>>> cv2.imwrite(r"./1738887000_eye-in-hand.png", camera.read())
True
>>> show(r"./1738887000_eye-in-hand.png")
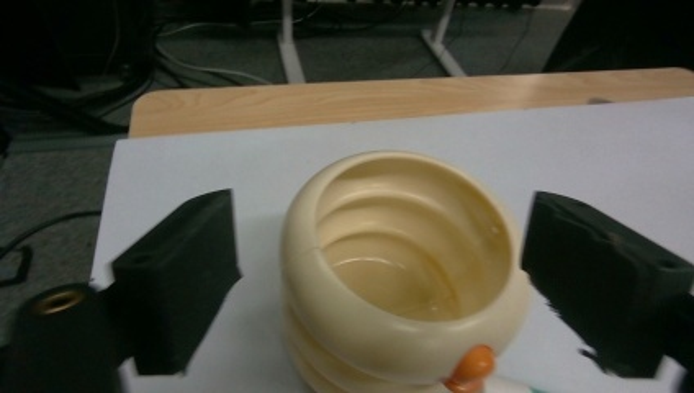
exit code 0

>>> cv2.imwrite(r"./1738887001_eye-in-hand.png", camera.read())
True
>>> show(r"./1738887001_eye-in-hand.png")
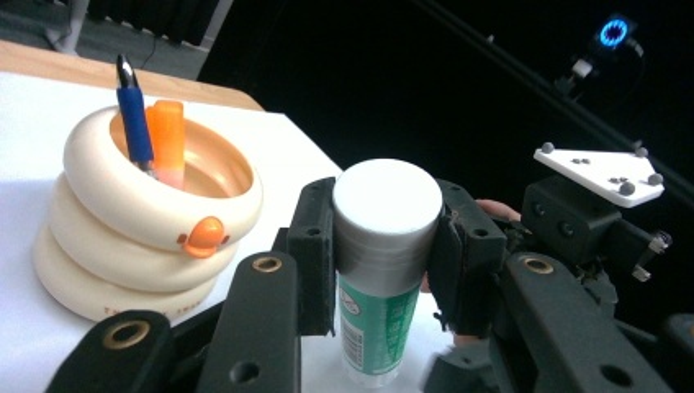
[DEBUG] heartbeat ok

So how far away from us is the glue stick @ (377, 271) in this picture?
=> Relative to the camera, the glue stick @ (377, 271) sits at a depth of 95 millimetres.
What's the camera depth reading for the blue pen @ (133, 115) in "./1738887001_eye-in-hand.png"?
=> The blue pen @ (133, 115) in "./1738887001_eye-in-hand.png" has a depth from the camera of 183 millimetres.
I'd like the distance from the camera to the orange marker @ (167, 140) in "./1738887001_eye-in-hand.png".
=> Relative to the camera, the orange marker @ (167, 140) in "./1738887001_eye-in-hand.png" sits at a depth of 198 millimetres.
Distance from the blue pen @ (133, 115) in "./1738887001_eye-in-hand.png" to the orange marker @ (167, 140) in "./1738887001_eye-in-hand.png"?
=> The actual distance between the orange marker @ (167, 140) in "./1738887001_eye-in-hand.png" and the blue pen @ (133, 115) in "./1738887001_eye-in-hand.png" is close to 21 millimetres.
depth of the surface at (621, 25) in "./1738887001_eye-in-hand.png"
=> The picture puts the surface at (621, 25) in "./1738887001_eye-in-hand.png" at a depth of 899 millimetres.
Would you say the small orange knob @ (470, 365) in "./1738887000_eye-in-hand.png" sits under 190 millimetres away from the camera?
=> Yes.
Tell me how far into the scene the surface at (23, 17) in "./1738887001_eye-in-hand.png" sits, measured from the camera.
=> Along the camera's viewing axis, the surface at (23, 17) in "./1738887001_eye-in-hand.png" is 1514 millimetres out.
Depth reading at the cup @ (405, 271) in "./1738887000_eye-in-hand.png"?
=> The cup @ (405, 271) in "./1738887000_eye-in-hand.png" has a depth from the camera of 214 millimetres.
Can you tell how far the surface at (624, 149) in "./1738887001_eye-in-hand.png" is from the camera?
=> Looking through the camera, the surface at (624, 149) in "./1738887001_eye-in-hand.png" is about 901 millimetres away.
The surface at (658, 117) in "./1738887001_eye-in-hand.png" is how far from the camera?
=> The distance from the camera to the surface at (658, 117) in "./1738887001_eye-in-hand.png" is 898 millimetres.
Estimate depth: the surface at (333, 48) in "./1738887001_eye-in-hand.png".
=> The surface at (333, 48) in "./1738887001_eye-in-hand.png" is at a depth of 1231 millimetres.
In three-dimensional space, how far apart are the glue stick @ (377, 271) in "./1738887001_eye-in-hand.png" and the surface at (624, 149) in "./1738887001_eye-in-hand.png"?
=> Taking depth into account, the glue stick @ (377, 271) in "./1738887001_eye-in-hand.png" and the surface at (624, 149) in "./1738887001_eye-in-hand.png" are 1078 millimetres apart.
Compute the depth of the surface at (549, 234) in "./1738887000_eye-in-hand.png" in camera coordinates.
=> From where the picture was taken, the surface at (549, 234) in "./1738887000_eye-in-hand.png" is about 88 millimetres away.
